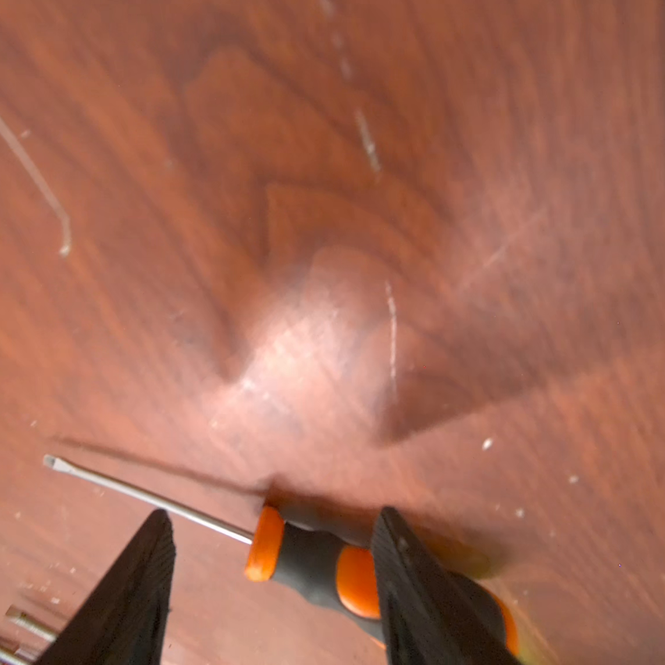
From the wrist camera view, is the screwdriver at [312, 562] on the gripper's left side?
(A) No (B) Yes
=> A
